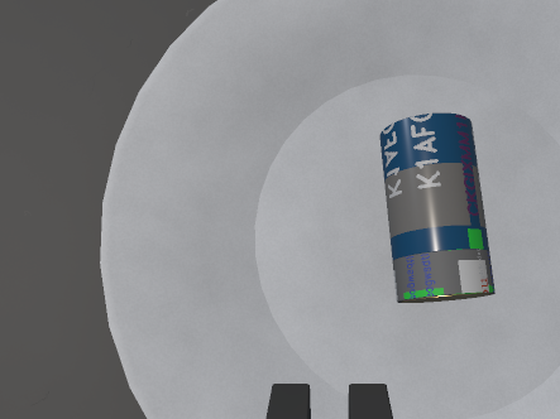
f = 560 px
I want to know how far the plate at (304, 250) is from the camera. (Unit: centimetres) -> 20.7
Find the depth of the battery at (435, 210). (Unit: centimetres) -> 17.8
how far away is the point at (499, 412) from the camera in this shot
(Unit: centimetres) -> 19.5
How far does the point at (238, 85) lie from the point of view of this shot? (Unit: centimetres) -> 21.1
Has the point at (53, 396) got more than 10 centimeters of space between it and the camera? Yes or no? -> Yes.
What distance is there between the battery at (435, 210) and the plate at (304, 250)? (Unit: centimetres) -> 5.2
